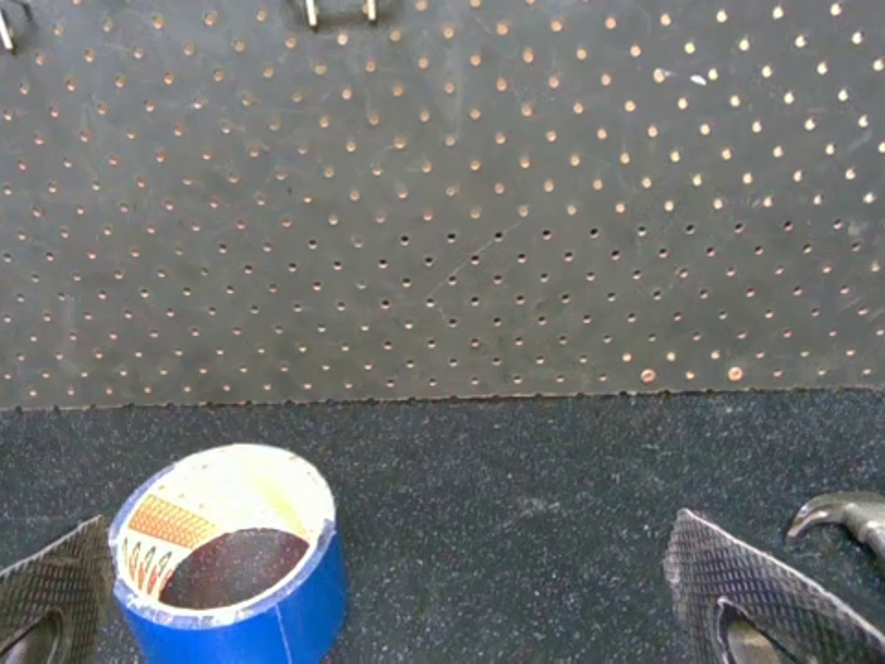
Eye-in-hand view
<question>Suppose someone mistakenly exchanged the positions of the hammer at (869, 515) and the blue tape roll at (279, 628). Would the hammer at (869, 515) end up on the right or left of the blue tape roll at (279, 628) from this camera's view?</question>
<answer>Left</answer>
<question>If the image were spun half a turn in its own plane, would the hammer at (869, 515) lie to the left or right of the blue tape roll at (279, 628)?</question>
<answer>Left</answer>
